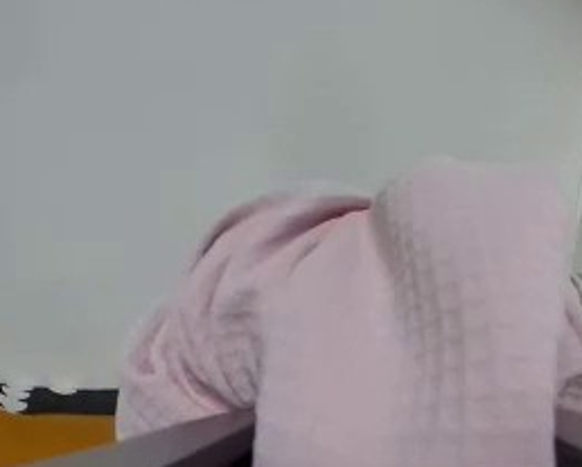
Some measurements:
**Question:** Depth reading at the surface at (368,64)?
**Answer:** I'd say 0.679 m.

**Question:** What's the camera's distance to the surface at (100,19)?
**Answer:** 0.472 m or so.

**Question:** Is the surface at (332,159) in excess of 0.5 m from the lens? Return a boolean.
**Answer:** true

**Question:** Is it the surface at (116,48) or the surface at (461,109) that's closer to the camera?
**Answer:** Looks like the surface at (116,48).

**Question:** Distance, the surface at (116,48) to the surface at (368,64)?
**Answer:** Around 0.490 m, point to point.

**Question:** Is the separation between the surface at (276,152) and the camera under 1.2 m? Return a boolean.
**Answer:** true

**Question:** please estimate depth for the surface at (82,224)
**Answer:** Around 0.501 m.

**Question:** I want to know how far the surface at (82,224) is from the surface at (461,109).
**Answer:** 0.886 m

